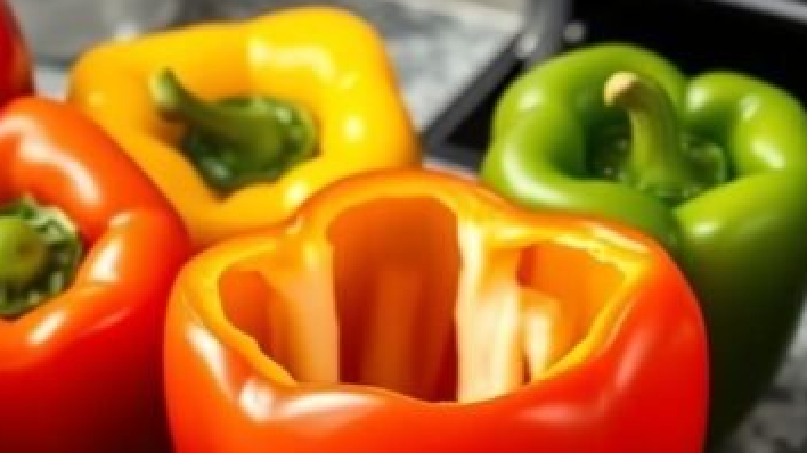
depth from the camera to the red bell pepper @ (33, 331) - 62.9 cm.
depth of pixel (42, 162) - 66.0 cm.
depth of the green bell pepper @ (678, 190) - 67.1 cm.
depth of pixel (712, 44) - 78.0 cm.
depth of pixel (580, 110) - 68.7 cm.
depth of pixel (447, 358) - 66.1 cm.
